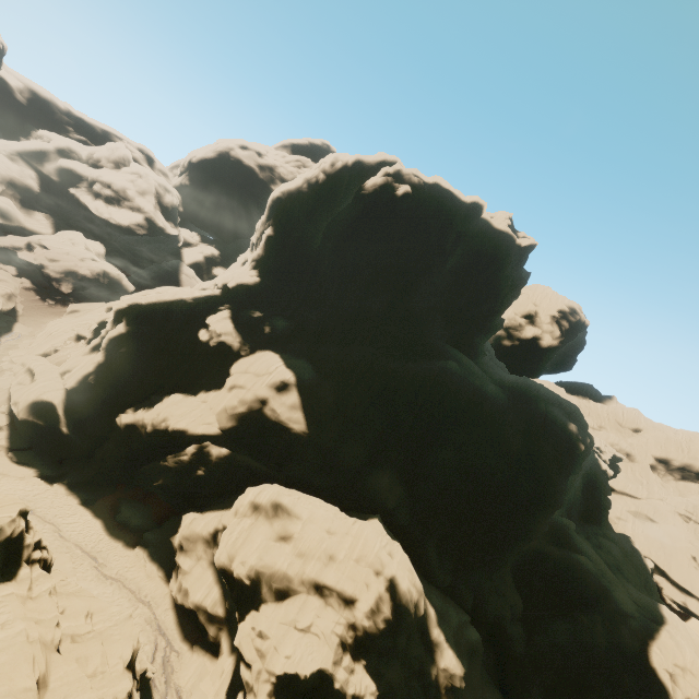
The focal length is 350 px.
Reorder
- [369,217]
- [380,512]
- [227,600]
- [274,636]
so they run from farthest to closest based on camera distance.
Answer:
[369,217], [380,512], [227,600], [274,636]

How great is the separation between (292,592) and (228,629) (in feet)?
21.6

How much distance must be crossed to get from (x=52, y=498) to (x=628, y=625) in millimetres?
51995

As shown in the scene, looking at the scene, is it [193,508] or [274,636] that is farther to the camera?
[193,508]

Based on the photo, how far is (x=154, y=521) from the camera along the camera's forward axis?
105 feet

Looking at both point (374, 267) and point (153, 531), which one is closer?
point (153, 531)

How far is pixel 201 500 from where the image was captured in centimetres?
3008

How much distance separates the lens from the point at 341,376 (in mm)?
37875

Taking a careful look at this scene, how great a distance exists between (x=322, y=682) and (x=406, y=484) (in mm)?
17977

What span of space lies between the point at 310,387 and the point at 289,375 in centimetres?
242

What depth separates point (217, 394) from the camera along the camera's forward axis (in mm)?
33188

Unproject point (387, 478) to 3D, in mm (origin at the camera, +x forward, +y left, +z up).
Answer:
(33719, -3635, -12486)

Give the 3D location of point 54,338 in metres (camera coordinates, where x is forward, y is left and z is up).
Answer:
(43.12, 36.45, 1.42)

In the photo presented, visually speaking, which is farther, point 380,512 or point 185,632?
point 380,512

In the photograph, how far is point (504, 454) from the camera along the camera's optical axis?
34219mm

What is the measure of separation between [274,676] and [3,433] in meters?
34.3

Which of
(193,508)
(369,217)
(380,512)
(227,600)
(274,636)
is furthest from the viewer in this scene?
(369,217)

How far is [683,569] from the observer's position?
58.1 metres

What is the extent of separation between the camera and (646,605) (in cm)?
3425

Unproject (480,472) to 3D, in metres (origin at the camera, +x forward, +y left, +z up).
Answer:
(33.19, -12.39, -11.67)

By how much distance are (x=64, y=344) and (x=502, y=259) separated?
55358 millimetres

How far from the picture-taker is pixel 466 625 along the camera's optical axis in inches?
1125

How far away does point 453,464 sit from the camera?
3403cm
